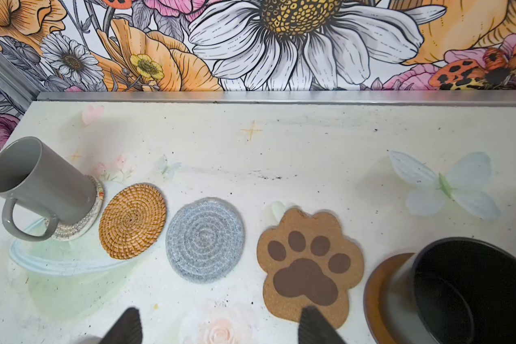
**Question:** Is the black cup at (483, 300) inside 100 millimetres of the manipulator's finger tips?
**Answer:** Nope

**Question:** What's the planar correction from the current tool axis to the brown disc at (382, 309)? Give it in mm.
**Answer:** Move 161 millimetres to the right and 148 millimetres down.

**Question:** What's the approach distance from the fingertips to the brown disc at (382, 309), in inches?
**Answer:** Approx. 4.5 inches.

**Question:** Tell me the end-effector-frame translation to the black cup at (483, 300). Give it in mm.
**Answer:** The TCP reaches the black cup at (483, 300) after a tool-frame translation of 232 millimetres to the right, 115 millimetres down and 98 millimetres forward.

